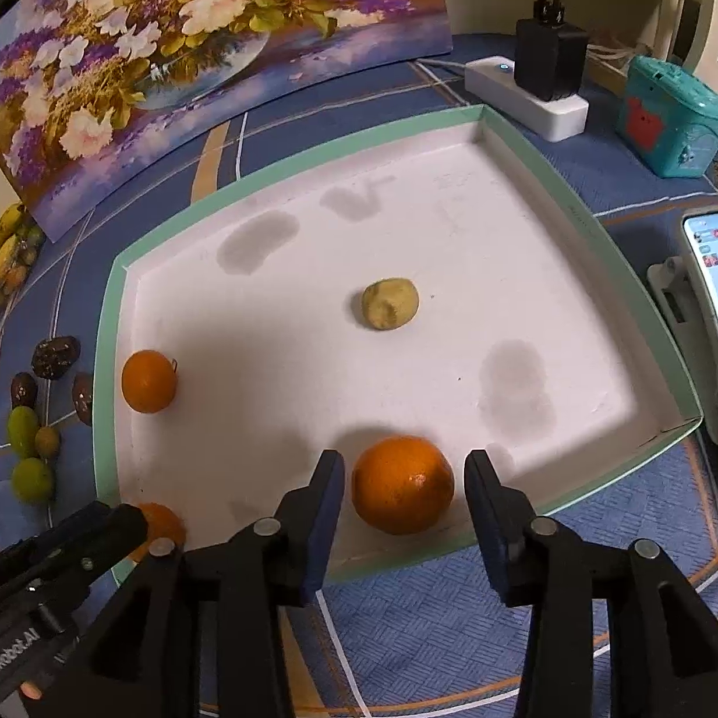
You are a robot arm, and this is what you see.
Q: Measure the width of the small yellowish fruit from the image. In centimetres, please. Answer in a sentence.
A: A grasp on the small yellowish fruit requires a jaw opening of about 2.6 centimeters.
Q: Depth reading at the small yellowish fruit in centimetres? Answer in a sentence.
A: In this image, the depth of the small yellowish fruit is roughly 15.2 centimeters.
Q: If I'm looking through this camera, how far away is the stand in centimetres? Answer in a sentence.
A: The range from the camera to the stand is 14.1 centimeters.
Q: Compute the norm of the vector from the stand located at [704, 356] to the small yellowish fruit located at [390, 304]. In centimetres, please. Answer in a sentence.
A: The Euclidean distance from the stand to the small yellowish fruit measures 16.9 centimeters.
